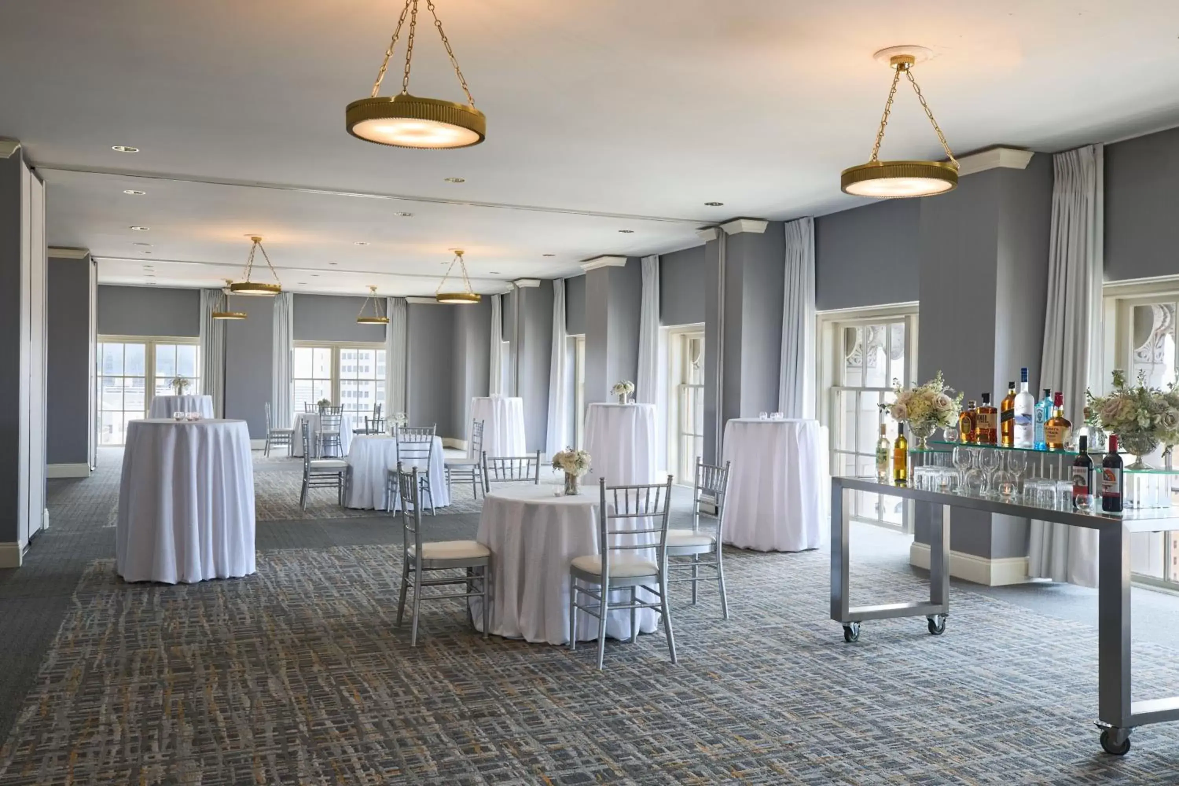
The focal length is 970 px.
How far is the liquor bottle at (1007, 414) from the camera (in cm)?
500.8
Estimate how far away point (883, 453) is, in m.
5.574
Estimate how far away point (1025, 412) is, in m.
4.812
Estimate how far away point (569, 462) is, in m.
5.520
